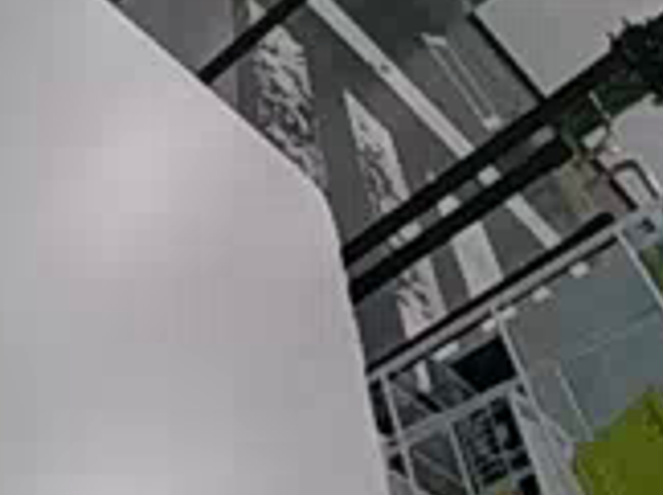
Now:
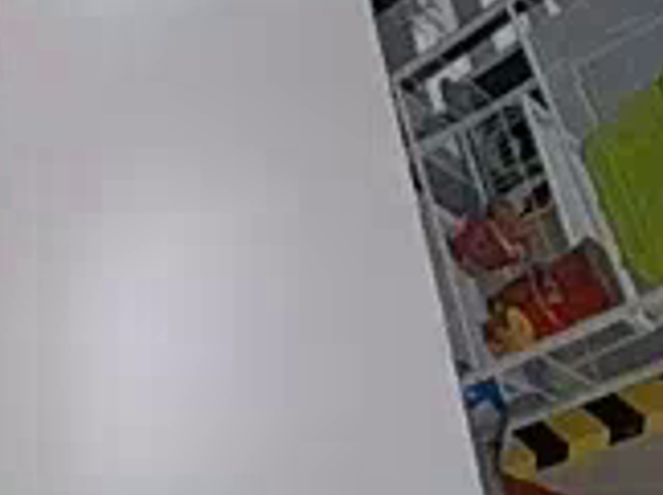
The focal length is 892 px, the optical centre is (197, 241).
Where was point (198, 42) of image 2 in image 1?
[193, 461]
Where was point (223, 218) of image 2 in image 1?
out of view
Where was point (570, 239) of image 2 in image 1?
out of view
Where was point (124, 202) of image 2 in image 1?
out of view
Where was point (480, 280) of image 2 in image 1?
out of view
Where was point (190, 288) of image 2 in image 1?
out of view
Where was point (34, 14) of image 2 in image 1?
[28, 463]
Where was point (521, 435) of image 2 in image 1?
out of view
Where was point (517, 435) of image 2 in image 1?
out of view
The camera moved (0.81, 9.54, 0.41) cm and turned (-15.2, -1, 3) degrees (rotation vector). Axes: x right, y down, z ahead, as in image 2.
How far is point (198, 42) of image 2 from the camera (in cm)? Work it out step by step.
Match in image 1: (193, 461)
Lens distortion: small
Corrected for the turn = (193, 461) rotated by (15.2, 1, -3) degrees = (214, 220)
Parallax in y = 220 − 42 = 178 px
Pixels from centre = 220 − 241 = -21 px
Depth = (focal length × move down − pixels from centre × move ahead) / parallax = (892 × 9.54 − (-21) × 0.41) / 178 = (8509.68 − (-8.61)) / 178 = 8518.29 / 178 = 47.9 cm
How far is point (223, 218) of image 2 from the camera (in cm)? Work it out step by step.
Match in image 1: out of view, so can't triangulate
Depth by eye ≈ 41.7 cm
